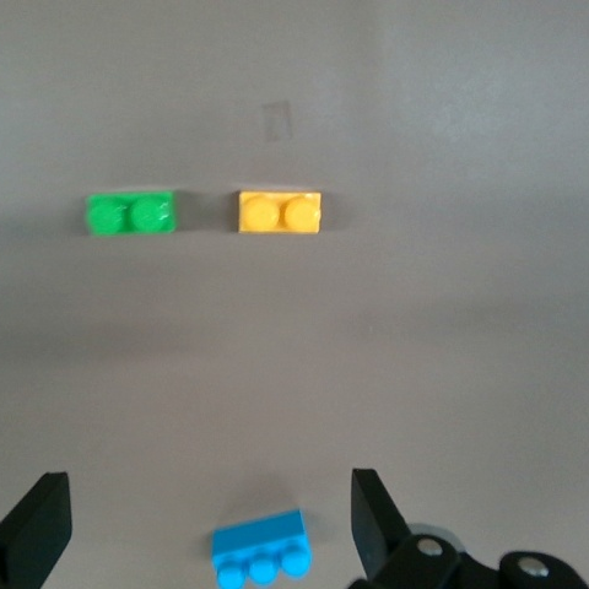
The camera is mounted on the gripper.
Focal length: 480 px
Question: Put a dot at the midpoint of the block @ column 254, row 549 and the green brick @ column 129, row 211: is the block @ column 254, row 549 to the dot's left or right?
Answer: Right

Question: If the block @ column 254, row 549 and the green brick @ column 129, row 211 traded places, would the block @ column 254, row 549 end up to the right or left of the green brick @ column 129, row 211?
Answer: Left

